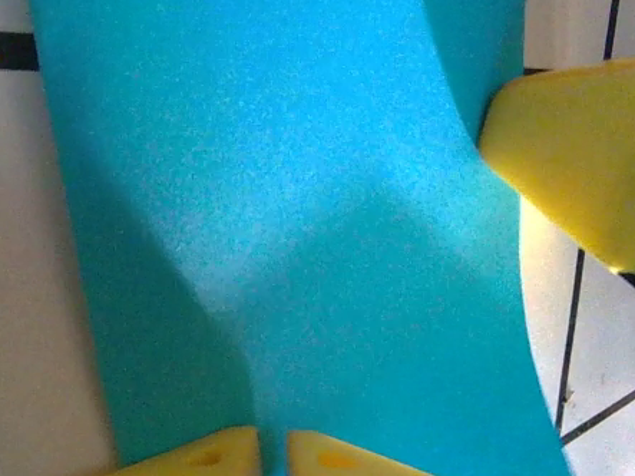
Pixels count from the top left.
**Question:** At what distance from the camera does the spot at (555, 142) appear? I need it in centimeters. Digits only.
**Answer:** 10.6

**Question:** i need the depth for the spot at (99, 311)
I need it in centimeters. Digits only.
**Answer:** 7.1

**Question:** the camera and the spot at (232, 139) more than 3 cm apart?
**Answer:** yes

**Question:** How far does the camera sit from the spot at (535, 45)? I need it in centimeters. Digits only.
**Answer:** 12.4

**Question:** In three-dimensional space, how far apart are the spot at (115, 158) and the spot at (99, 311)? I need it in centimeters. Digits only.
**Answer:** 2.0

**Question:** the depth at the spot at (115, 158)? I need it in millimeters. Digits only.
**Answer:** 69

